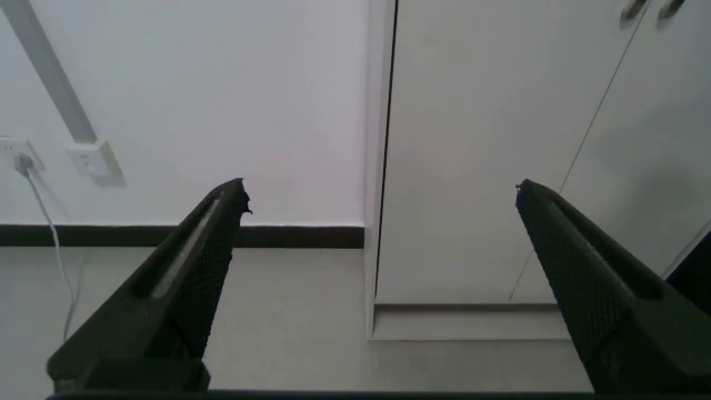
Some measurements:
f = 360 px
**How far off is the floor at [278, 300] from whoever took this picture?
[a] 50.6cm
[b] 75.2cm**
[b] 75.2cm

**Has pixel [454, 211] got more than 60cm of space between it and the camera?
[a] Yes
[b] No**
[b] No

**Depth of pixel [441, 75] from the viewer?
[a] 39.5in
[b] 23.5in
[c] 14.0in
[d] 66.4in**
[c] 14.0in

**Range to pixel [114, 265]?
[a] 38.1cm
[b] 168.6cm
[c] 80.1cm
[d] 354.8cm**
[c] 80.1cm

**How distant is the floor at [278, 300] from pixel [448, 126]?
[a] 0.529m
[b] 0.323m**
[a] 0.529m

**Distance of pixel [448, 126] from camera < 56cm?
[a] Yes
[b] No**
[a] Yes

